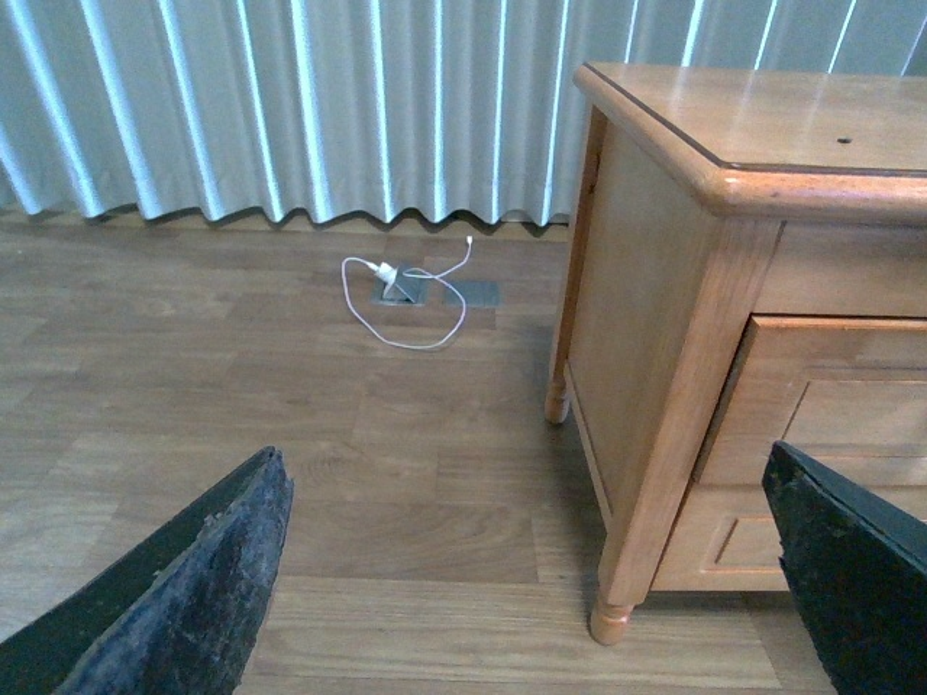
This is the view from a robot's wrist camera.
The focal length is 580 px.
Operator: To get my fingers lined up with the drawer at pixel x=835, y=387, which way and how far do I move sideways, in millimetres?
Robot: right by 252
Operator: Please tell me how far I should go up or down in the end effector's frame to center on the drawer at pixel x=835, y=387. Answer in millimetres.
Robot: down by 151
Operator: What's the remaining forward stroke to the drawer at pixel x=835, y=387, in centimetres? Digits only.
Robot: 25.9
